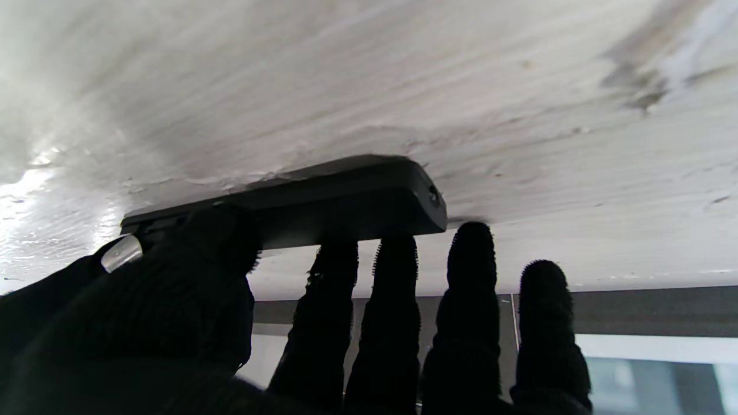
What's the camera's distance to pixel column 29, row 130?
Approximately 3.3 in.
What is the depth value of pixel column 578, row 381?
Somewhere near 3.8 in.
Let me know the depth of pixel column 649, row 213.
5.4 in or so.
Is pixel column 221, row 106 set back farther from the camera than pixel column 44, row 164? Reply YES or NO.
NO
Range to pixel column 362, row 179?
Its depth is about 3.4 in.
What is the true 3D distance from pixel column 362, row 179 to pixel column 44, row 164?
Roughly 4.2 in in a straight line.
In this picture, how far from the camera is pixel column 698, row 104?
The depth is 2.8 in.
